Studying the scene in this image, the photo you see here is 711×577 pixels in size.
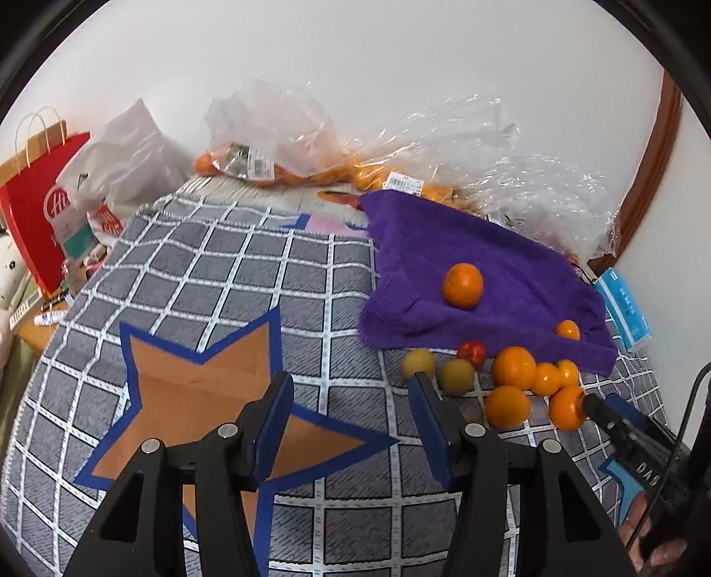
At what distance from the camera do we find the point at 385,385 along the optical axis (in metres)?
0.176

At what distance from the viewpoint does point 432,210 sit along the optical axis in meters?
0.332

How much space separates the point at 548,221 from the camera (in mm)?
345

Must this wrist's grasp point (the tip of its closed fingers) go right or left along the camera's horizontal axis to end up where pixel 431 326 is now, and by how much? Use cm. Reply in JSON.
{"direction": "right", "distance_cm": 5.9}

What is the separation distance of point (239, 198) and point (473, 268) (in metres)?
0.280

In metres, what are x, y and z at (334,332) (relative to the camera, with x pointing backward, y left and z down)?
(-0.198, 0.012, 0.018)

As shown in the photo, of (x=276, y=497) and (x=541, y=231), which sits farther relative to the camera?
(x=541, y=231)

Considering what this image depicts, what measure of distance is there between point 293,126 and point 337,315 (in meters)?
0.229

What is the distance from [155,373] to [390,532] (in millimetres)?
169

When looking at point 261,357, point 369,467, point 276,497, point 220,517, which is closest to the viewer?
point 220,517

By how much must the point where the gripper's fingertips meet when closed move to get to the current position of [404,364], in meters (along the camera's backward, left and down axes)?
(-0.056, -0.037, 0.005)

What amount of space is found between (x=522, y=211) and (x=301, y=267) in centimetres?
35.5

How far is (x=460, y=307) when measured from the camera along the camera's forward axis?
0.771 ft

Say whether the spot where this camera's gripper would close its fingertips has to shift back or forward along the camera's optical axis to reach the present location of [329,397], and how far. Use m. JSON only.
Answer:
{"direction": "forward", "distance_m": 0.033}

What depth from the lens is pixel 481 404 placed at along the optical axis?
184 millimetres

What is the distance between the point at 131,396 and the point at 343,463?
136 millimetres

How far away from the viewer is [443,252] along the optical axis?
1.016 feet

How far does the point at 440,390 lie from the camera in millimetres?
184

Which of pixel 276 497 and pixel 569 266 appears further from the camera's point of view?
pixel 569 266

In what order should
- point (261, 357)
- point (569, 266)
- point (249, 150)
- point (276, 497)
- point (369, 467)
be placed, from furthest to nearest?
point (569, 266)
point (249, 150)
point (261, 357)
point (369, 467)
point (276, 497)

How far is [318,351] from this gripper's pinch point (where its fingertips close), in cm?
6.0

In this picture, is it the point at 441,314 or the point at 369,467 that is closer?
the point at 369,467

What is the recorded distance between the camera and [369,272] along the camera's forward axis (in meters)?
0.246

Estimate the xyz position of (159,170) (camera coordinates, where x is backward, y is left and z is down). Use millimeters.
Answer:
(-329, 320, -231)

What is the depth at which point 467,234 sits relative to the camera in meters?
0.348

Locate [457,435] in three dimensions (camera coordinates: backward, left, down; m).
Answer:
(-0.070, -0.031, 0.037)

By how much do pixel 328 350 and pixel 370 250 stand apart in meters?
0.127
